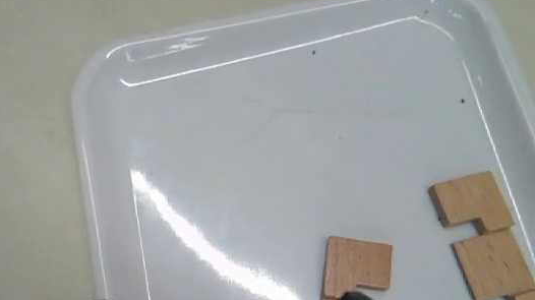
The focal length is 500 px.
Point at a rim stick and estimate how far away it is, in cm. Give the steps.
Location: (489, 261)
Edges: (465, 279), (522, 255)
Span in pixels = √((522 − 465)² + (279 − 255)²) = 62 px
True span ≈ 2.6 cm
Depth = focal length × true span ÷ span in pixels = 500 × 2.6 ÷ 62 = 21.0 cm
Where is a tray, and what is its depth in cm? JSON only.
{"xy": [190, 145], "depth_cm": 22.7}
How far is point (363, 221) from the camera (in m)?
0.214
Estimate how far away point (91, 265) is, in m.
0.213
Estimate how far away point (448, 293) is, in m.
0.204
